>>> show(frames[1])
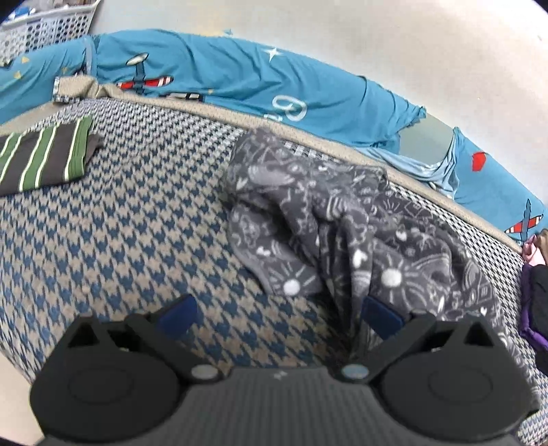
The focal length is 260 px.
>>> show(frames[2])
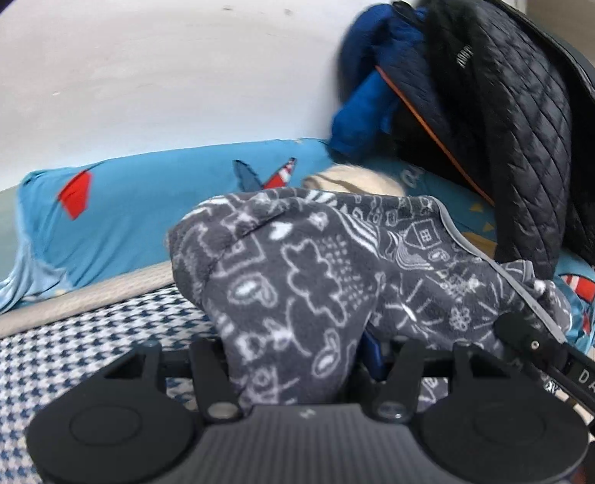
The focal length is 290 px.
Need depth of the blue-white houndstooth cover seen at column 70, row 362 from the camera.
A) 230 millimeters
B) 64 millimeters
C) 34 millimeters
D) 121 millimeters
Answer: A
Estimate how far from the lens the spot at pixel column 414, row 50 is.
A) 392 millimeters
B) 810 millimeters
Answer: A
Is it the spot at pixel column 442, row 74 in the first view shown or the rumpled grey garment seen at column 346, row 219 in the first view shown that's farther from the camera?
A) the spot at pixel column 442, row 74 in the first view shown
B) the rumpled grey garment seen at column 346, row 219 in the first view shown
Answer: A
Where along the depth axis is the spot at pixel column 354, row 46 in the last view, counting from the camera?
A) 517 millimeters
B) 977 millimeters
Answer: A
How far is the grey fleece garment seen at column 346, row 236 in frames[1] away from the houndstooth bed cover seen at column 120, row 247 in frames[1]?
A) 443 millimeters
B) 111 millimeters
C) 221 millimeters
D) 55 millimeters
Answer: C
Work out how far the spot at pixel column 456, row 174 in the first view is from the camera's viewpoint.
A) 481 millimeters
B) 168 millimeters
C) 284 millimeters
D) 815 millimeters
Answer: A
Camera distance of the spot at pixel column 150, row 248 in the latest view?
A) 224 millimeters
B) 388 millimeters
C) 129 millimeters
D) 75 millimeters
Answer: B
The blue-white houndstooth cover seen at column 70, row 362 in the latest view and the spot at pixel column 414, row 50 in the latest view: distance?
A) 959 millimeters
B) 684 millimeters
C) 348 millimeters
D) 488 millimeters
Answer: B
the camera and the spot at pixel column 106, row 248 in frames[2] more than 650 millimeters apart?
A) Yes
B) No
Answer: B
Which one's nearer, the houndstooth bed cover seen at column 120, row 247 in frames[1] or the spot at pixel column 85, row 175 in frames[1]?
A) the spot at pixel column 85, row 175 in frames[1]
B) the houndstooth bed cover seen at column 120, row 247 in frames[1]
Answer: B
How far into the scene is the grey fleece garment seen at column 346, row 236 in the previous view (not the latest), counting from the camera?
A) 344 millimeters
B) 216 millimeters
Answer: B
